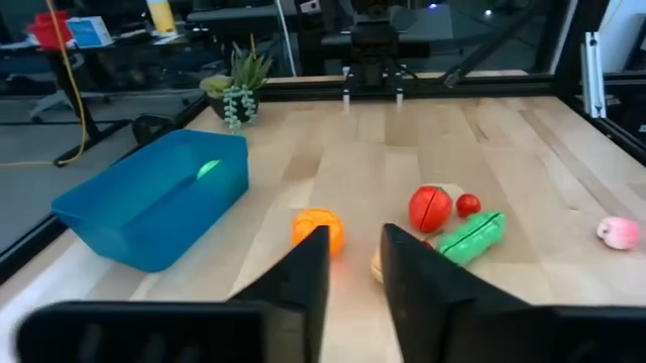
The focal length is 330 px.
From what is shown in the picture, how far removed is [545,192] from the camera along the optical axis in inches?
15.07

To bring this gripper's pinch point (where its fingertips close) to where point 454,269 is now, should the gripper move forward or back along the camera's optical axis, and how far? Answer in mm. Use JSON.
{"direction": "back", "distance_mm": 36}

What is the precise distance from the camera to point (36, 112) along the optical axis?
128.76 inches

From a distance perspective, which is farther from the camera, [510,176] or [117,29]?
[117,29]

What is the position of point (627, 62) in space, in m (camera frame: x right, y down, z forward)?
(2.487, -1.016, 2.674)

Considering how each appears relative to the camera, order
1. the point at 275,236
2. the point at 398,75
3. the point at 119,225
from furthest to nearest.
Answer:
the point at 398,75, the point at 119,225, the point at 275,236

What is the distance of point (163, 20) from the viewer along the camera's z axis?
6.497ft

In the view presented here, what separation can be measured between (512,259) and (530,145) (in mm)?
246

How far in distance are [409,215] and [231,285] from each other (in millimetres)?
193

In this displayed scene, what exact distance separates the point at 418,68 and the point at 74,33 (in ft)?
6.79

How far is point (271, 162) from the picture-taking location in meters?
0.49

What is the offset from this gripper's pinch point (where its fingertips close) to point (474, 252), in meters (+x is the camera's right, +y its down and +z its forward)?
(0.123, 0.042, 0.182)

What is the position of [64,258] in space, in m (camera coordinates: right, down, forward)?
(-0.285, 0.080, 0.352)

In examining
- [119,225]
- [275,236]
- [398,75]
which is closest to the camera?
[275,236]

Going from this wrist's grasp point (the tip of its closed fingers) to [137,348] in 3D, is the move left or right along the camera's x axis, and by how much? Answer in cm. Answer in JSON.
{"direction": "left", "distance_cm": 3.1}

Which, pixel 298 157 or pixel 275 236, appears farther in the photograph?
pixel 298 157

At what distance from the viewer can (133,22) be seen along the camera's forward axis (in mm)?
2248

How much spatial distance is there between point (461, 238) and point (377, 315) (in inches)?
4.02

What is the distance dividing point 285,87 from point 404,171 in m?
0.41

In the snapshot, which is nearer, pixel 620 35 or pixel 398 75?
pixel 398 75

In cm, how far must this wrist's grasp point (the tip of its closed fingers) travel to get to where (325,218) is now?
20.8

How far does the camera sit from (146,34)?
1.98 m

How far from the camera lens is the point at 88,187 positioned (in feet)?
1.15

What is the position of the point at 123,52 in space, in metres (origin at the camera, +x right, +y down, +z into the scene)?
(-1.180, -0.771, 1.886)

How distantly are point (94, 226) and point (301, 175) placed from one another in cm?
24.4

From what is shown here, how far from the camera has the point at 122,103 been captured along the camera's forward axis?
3.51 metres

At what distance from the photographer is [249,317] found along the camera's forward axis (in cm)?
3.5
